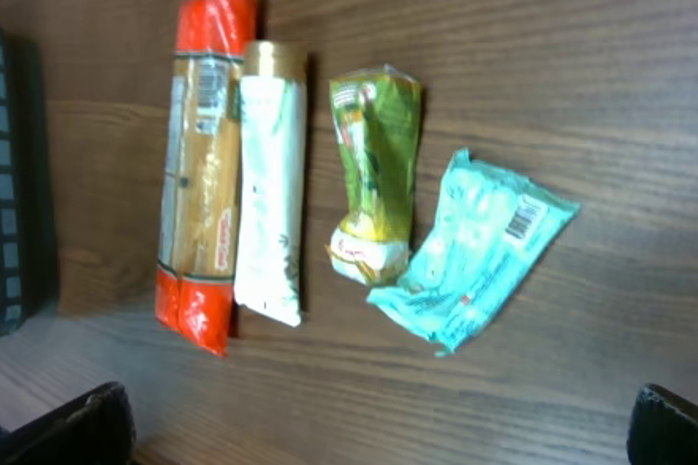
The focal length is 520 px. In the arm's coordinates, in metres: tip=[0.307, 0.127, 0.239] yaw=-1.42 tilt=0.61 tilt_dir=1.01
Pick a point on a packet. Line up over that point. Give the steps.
Packet: at (374, 94)
Going straight down, the gripper lands at: (570, 266)
Offset right in the picture ≈ -0.113 m
Offset up in the picture ≈ 0.106 m
Picture right, in the arm's axes = (cos(yaw), sin(yaw)) = (cos(-1.42), sin(-1.42)) = (0.150, -0.989)
Picture up, in the arm's axes = (-sin(yaw), cos(yaw)) = (0.989, 0.150)
Move = offset right × picture right + offset up × picture up = -0.113 × (0.150, -0.989) + 0.106 × (0.989, 0.150) = (0.088, 0.128) m
Goal = tip + move = (0.307, 0.127) + (0.088, 0.128) = (0.395, 0.255) m
Distance to move = √(0.088² + 0.128²) = 0.155 m
Already lined up (within 0.02 m)? 0.155 ≥ 0.02, so no
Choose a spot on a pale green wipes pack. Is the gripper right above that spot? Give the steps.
Pale green wipes pack: at (500, 215)
Going straight down, the gripper lands at: (570, 266)
Offset right in the picture ≈ -0.038 m
Offset up in the picture ≈ 0.031 m
Picture right, in the arm's axes = (cos(yaw), sin(yaw)) = (cos(-1.42), sin(-1.42)) = (0.150, -0.989)
Picture up, in the arm's axes = (-sin(yaw), cos(yaw)) = (0.989, 0.150)
Move = offset right × picture right + offset up × picture up = -0.038 × (0.150, -0.989) + 0.031 × (0.989, 0.150) = (0.025, 0.042) m
Goal = tip + move = (0.307, 0.127) + (0.025, 0.042) = (0.332, 0.169) m
Distance to move = √(0.025² + 0.042²) = 0.049 m
Lined up (within 0.02 m)? 0.049 ≥ 0.02, so no
